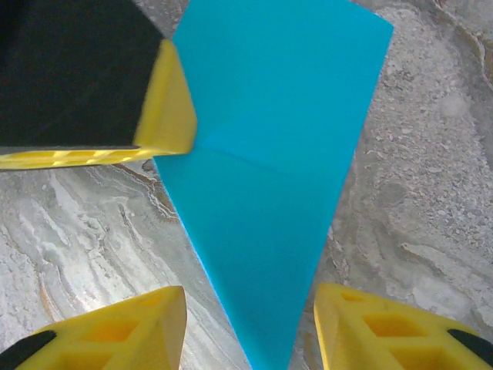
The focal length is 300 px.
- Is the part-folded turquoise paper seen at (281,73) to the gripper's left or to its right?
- right
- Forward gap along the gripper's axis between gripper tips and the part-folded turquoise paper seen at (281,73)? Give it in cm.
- 8.4 cm
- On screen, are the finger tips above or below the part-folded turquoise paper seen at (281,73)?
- below
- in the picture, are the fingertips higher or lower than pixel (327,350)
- higher
